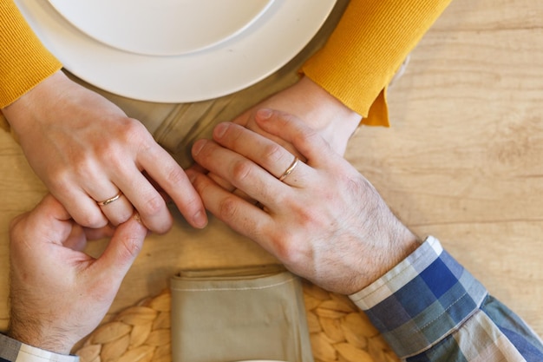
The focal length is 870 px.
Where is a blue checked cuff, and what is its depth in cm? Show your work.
Location: (421, 299)
Endpoints: (375, 324), (468, 273)
Apparent span = sqrt((468 - 375)^2 + (324 - 273)^2) = 106 px
Physical span: about 8.8 cm
Depth = focal length * physical span / apparent span = 870 * 8.8 / 106 = 72.2 cm
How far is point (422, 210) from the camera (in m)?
0.767
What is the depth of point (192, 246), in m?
0.752
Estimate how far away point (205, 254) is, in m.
0.753
